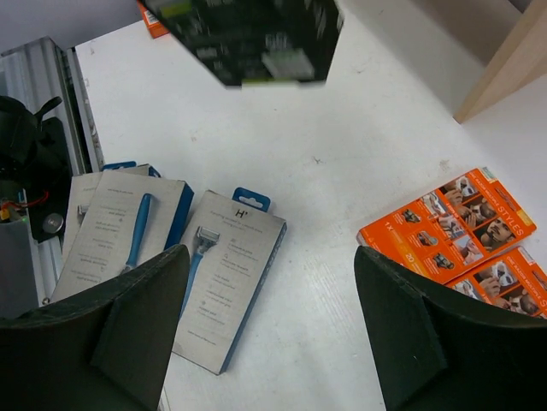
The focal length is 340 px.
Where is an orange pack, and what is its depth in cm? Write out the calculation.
Location: (443, 235)
Edge pixels: (426, 195), (467, 271)
Apparent span = √((467 - 426)² + (271 - 195)²) = 86 px
True span ≈ 9.9 cm
Depth = focal length × true span / apparent span = 340 × 9.9 / 86 = 39.1 cm
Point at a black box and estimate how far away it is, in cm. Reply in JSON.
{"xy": [248, 40], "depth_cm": 22.1}
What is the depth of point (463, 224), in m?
0.398
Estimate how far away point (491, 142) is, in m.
0.459
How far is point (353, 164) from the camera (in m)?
0.465
